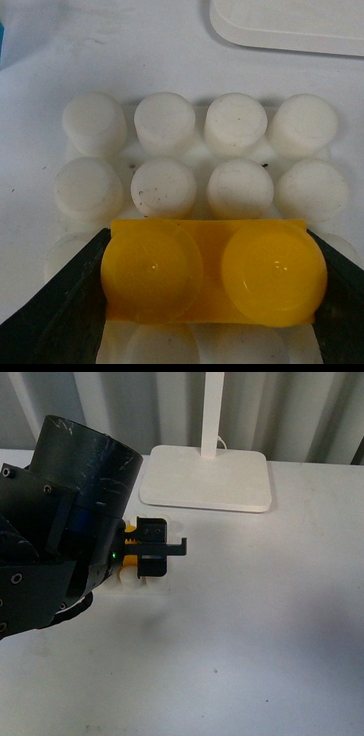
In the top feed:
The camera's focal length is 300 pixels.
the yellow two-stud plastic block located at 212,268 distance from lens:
9.0 cm
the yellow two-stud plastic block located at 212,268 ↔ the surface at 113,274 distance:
3.0 cm
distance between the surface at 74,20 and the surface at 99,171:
11.0 cm
